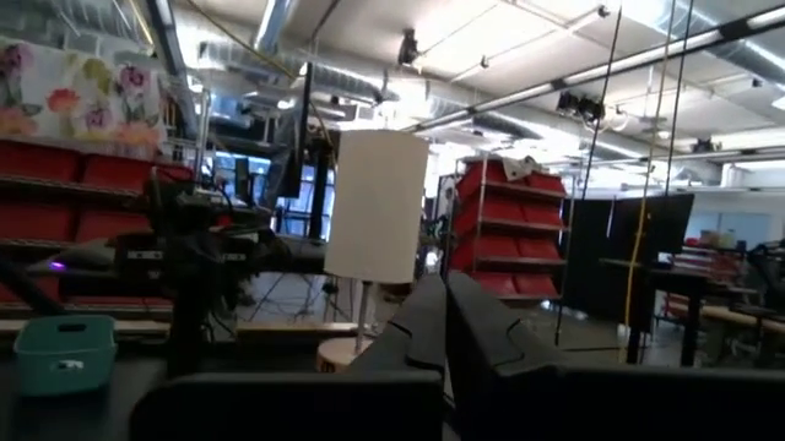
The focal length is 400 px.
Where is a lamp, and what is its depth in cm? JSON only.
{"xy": [383, 159], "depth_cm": 66.0}
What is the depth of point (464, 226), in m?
3.629
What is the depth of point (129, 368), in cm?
59.1
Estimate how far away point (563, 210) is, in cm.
398.1
